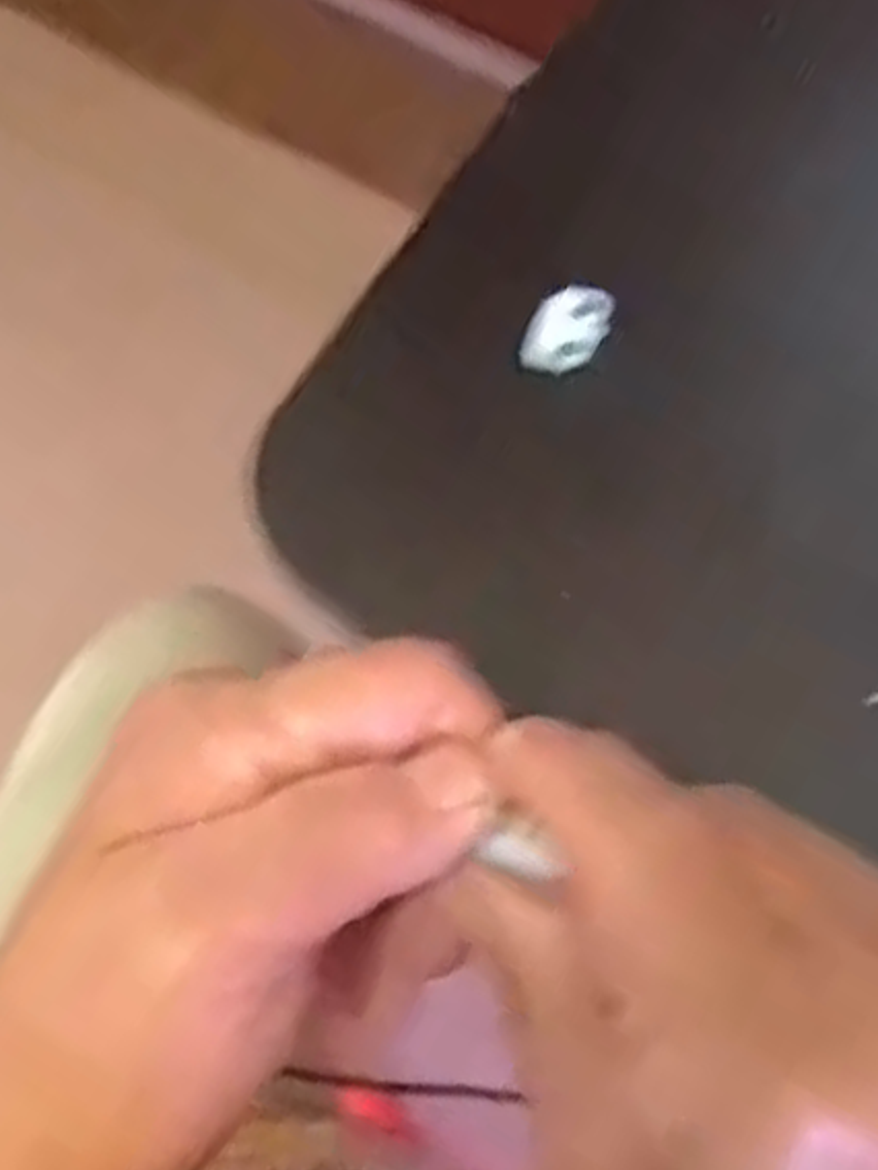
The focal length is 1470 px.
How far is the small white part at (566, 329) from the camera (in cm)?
32.5
